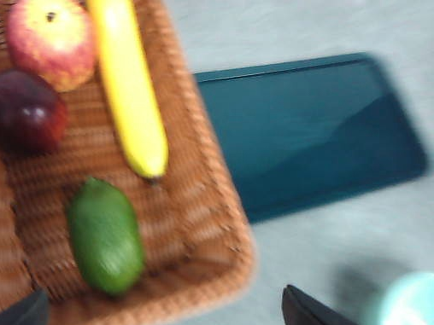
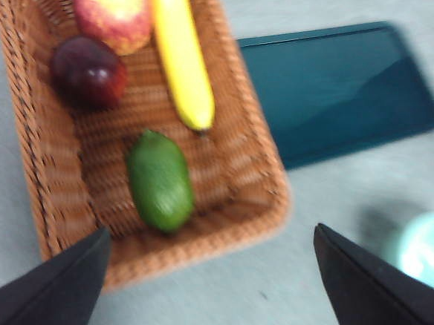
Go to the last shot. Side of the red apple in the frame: left.
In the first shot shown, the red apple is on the left.
